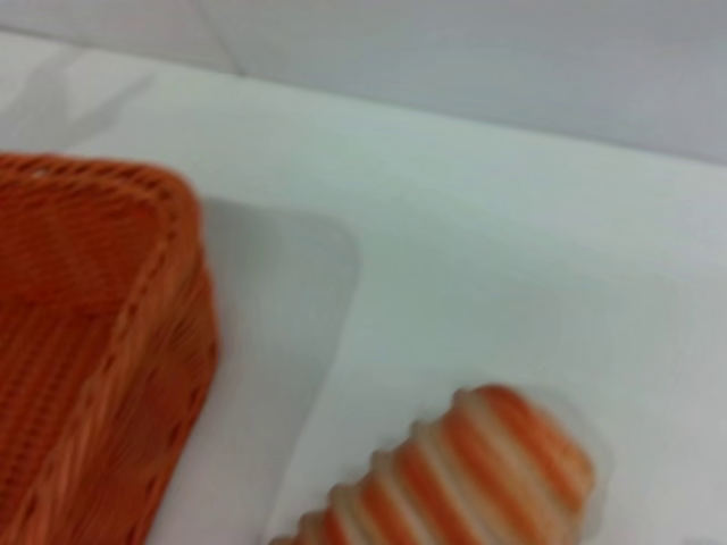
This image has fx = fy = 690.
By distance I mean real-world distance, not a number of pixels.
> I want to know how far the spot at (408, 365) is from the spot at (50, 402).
17.3 cm.
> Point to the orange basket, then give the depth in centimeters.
(91, 341), 33.7 cm
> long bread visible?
Yes.
